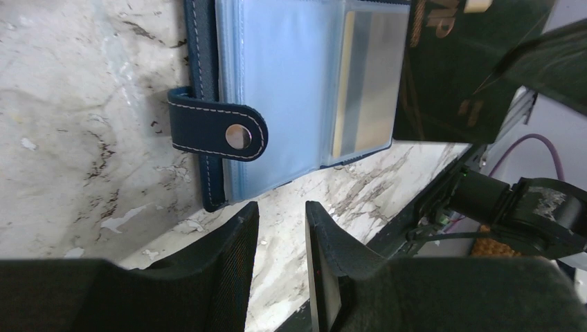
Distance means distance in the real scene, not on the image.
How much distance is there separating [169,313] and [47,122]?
8.7 cm

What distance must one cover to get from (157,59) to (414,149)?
258mm

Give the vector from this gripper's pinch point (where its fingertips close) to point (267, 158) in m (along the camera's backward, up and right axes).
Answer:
(-0.006, 0.025, -0.008)

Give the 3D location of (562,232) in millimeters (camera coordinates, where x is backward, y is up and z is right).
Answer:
(-313, -65, 280)

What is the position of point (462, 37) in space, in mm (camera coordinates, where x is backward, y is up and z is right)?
(-130, 58, 73)

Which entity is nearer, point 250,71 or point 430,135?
point 250,71

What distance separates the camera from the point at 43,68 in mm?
93

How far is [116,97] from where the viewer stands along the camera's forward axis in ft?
0.358

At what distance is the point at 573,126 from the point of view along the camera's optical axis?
541 mm

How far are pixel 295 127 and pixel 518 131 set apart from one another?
0.624 metres

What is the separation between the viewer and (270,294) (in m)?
0.228

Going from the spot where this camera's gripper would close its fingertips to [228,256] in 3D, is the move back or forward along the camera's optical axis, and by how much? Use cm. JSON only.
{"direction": "back", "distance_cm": 6.6}

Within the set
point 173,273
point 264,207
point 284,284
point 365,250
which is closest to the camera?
point 173,273

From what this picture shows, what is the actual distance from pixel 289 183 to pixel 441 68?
0.350 ft

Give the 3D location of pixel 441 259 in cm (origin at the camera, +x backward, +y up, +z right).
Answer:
(-3.4, -1.0, 1.7)

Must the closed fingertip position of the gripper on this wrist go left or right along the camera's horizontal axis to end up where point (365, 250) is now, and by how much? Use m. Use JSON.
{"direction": "right", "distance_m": 0.027}

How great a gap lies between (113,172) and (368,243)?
0.261 meters

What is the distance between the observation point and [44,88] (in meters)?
0.095

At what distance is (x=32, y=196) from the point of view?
10.3 cm

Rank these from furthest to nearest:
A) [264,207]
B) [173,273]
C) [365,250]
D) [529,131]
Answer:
[529,131] → [264,207] → [365,250] → [173,273]

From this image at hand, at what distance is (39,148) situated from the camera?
100 millimetres

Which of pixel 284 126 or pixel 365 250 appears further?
pixel 284 126

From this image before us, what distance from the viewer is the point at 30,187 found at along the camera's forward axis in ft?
0.335

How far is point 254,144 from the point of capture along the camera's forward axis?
0.108 m

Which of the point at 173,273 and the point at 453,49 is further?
the point at 453,49

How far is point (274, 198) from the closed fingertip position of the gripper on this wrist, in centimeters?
4.1
